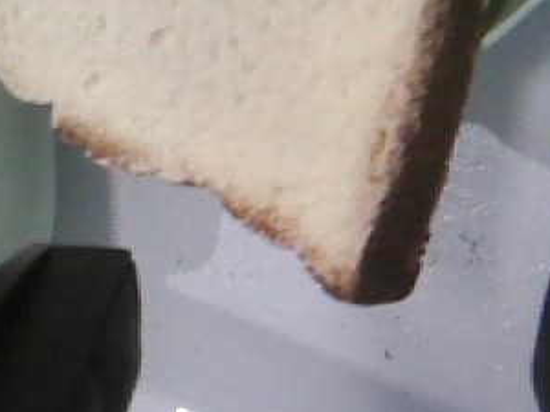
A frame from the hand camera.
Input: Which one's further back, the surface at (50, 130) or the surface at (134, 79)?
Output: the surface at (50, 130)
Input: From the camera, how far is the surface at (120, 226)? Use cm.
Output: about 29.6 cm
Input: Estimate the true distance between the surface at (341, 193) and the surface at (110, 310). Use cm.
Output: about 5.7 cm
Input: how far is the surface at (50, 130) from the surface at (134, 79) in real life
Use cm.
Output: about 8.3 cm
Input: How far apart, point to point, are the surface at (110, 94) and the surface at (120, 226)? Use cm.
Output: about 10.6 cm
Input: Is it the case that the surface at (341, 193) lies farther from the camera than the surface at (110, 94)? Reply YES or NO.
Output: NO
